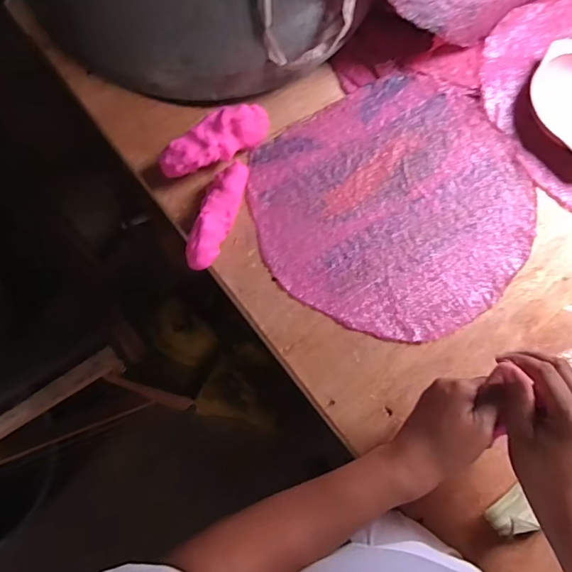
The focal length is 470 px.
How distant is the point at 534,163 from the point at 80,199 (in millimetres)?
1205

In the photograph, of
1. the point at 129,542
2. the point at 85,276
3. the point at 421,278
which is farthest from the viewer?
the point at 129,542

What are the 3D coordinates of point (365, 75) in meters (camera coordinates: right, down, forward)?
(0.105, -0.279, 0.620)

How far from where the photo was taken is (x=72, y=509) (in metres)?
1.183

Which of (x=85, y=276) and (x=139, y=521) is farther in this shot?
(x=139, y=521)

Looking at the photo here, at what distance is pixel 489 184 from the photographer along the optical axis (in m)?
0.569

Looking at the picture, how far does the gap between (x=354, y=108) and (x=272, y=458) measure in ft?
3.258

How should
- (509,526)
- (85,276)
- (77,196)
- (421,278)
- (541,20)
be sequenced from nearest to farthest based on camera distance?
1. (509,526)
2. (421,278)
3. (541,20)
4. (85,276)
5. (77,196)

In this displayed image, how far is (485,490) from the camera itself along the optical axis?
0.456 meters

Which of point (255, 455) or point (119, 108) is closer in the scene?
point (119, 108)

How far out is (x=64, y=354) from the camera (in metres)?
0.887

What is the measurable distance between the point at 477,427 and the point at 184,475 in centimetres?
106.7

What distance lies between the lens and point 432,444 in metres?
0.375

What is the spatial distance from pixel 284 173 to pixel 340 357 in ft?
0.764

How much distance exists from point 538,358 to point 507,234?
205 mm

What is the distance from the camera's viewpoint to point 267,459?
4.240 ft

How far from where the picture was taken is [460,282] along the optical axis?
0.529 metres

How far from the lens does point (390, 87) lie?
0.611 meters

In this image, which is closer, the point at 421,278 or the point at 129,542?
the point at 421,278

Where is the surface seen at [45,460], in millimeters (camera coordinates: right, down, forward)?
(-597, 433, 1162)

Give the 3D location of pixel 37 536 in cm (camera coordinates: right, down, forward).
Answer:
(-61.4, 61.9, 115.8)

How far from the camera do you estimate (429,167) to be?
57.8 centimetres

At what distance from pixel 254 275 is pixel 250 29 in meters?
0.297
